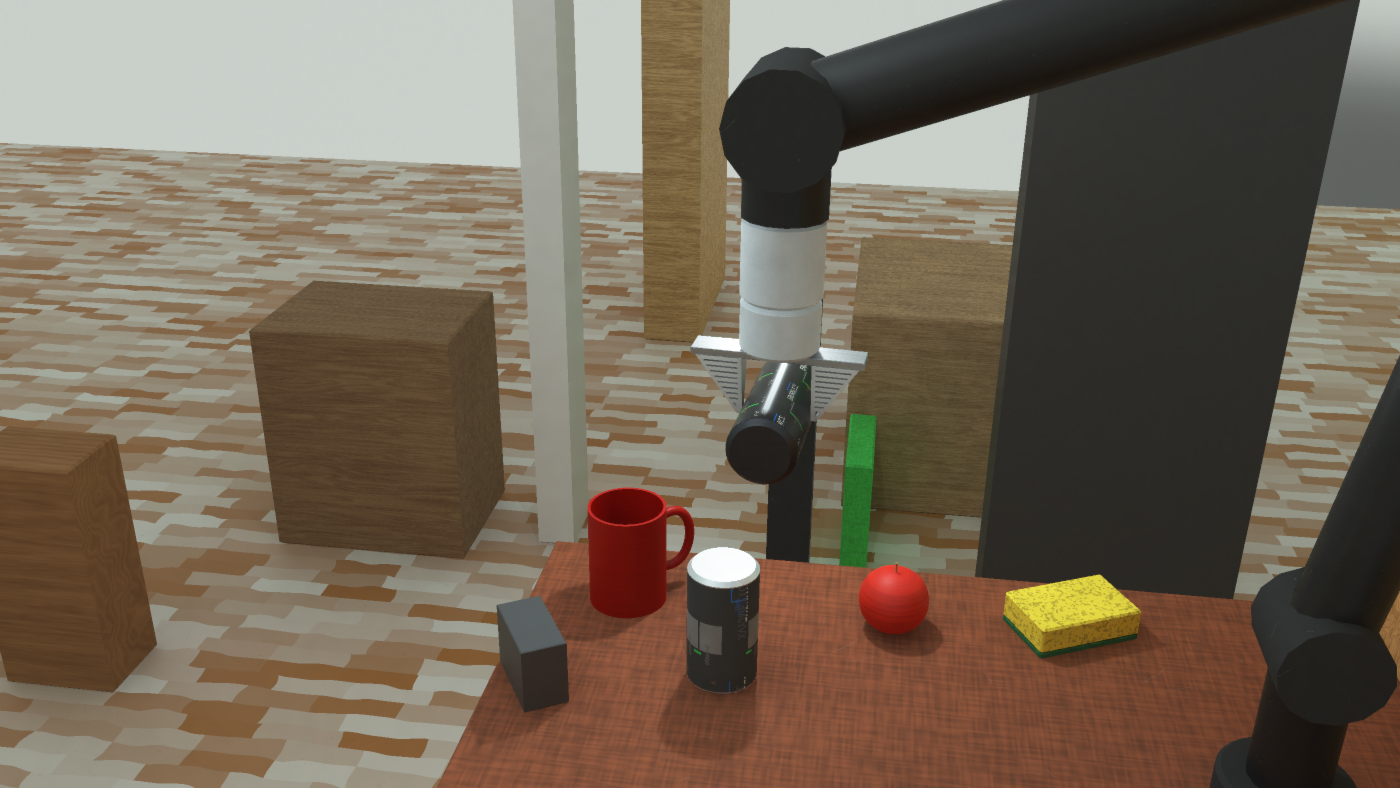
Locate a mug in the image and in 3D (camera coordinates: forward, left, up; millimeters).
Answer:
[631,551], at (1265, 67, -155)

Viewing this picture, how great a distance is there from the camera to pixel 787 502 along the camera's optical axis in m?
2.28

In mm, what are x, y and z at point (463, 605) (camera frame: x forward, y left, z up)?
(2457, 451, -404)

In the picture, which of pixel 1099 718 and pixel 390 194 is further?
pixel 390 194

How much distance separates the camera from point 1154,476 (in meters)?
2.16

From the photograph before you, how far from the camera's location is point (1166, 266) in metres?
2.02

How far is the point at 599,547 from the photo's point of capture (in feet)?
4.18

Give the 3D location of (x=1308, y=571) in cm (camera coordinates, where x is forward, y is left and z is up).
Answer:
(96.3, -45.5, -13.3)

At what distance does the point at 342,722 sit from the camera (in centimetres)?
213.9

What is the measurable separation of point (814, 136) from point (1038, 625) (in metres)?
0.60

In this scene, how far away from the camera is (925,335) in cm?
262.9

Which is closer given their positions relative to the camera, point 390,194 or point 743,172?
point 743,172

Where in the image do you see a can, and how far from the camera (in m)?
[722, 620], 1.148 m

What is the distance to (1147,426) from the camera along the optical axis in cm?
212.9

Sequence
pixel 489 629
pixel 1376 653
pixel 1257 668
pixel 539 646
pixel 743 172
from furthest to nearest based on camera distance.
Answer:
pixel 489 629 → pixel 1257 668 → pixel 539 646 → pixel 1376 653 → pixel 743 172

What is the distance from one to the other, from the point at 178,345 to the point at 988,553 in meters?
2.44

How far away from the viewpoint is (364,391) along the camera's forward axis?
97.67 inches

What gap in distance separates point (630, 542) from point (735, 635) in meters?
0.16

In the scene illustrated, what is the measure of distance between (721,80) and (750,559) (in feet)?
9.22
